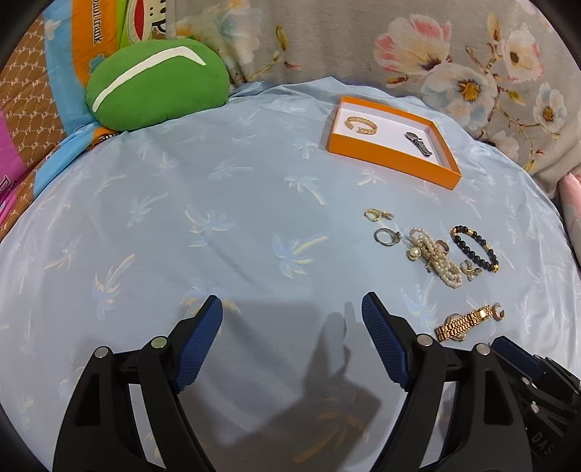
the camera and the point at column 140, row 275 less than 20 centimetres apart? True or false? True.
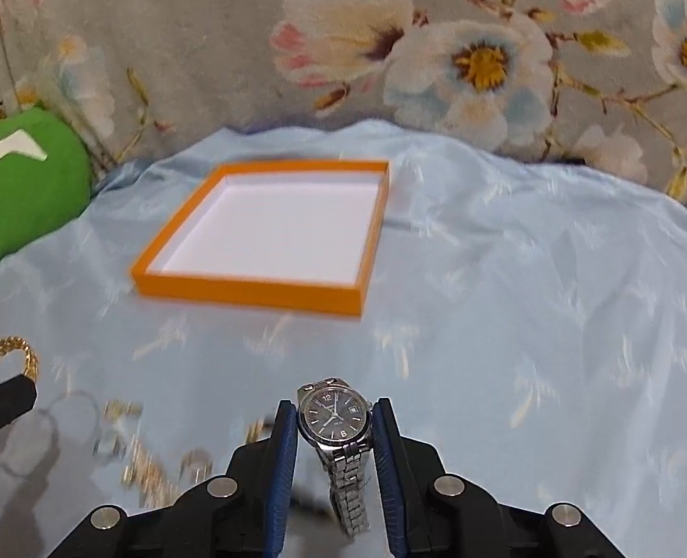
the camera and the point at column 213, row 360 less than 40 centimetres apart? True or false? True.
